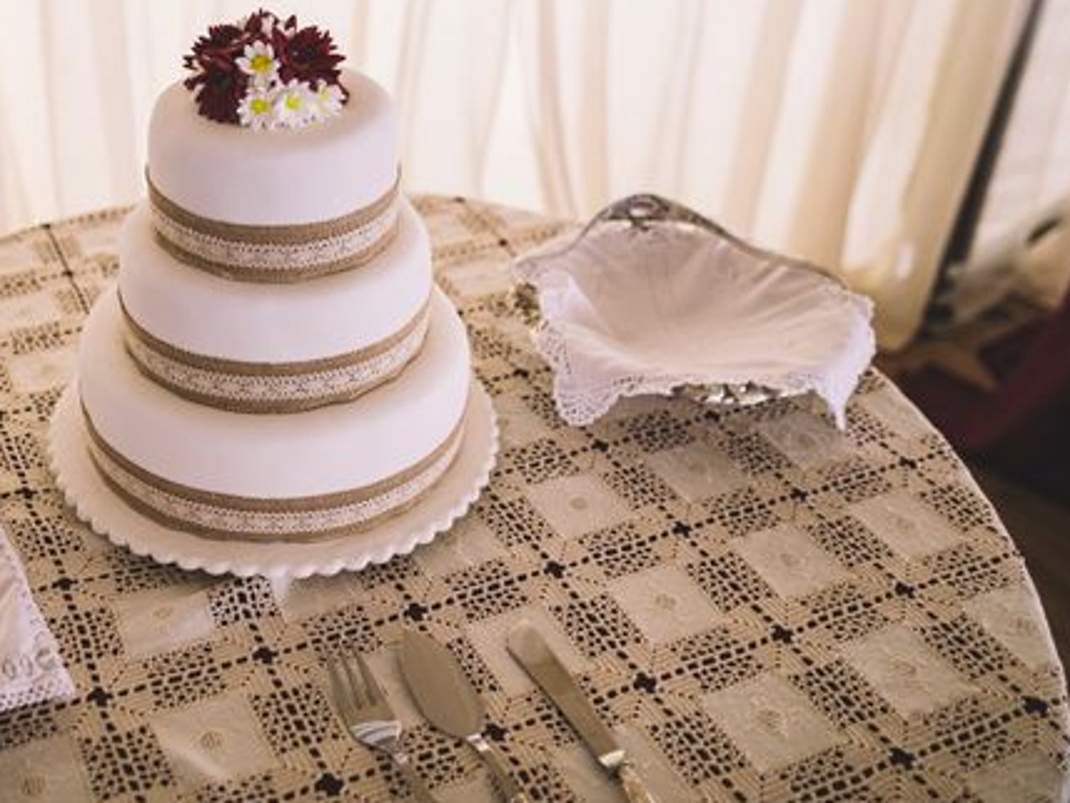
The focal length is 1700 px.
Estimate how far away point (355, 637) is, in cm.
113.5
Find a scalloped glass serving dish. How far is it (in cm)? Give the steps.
Location: (687, 315)
Edges: (520, 290), (874, 342)
Size in pixels = √((874 - 520)² + (342 - 290)²) = 358 px
Physical size ≈ 29.2 cm
Depth = focal length · physical size / size in pixels = 1700 · 29.2 / 358 = 138.7 cm
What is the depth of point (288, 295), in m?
1.13
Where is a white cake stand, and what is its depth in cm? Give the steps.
Location: (273, 554)
Edges: (68, 504), (482, 490)
Size in pixels = √((482 - 68)² + (504 - 490)²) = 414 px
Physical size ≈ 29.3 cm
Depth = focal length · physical size / size in pixels = 1700 · 29.3 / 414 = 120.3 cm
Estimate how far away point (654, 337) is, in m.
1.40
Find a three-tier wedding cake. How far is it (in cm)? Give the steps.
Location: (270, 307)
Edges: (270, 537), (275, 18)
Size in pixels = √((275 - 270)² + (537 - 18)²) = 519 px
Physical size ≈ 35.3 cm
Depth = focal length · physical size / size in pixels = 1700 · 35.3 / 519 = 115.6 cm
